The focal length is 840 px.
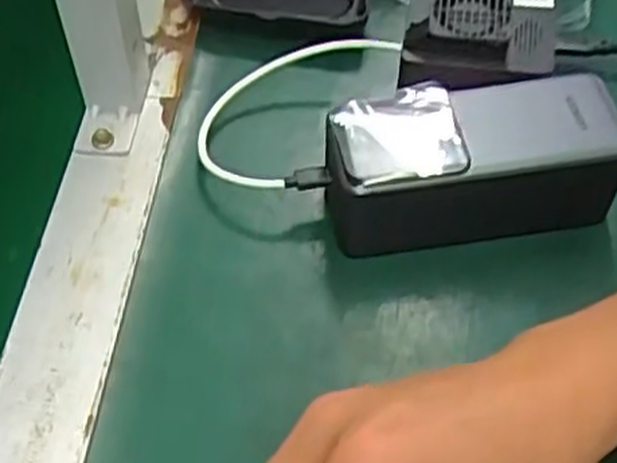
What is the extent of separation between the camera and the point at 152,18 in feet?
1.647

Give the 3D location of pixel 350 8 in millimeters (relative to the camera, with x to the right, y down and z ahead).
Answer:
(23, -127, 490)

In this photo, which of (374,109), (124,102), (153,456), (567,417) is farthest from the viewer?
(124,102)

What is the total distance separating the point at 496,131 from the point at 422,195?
42mm

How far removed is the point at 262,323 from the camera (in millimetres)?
380

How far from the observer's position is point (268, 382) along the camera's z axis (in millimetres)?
364

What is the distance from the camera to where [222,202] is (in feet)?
1.355

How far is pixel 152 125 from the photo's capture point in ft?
1.466

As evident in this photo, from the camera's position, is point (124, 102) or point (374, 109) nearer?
point (374, 109)

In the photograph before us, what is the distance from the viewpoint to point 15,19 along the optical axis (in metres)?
0.504

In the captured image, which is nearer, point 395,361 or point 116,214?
point 395,361

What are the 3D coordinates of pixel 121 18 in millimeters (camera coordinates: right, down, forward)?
(-92, -104, 411)

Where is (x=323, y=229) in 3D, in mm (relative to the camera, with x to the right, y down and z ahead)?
(7, -1, 401)

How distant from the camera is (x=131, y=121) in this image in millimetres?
444

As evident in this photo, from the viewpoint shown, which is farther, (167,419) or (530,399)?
(167,419)

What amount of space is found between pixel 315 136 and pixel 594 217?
14.6cm

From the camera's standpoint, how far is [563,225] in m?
0.406

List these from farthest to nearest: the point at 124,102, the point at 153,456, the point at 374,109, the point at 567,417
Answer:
the point at 124,102
the point at 374,109
the point at 153,456
the point at 567,417

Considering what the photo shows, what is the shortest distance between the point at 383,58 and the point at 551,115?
108 millimetres

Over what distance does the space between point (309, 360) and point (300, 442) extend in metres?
0.127

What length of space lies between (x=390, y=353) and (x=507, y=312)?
57 millimetres

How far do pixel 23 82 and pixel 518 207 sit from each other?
31.0 cm

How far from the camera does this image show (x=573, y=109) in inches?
15.31
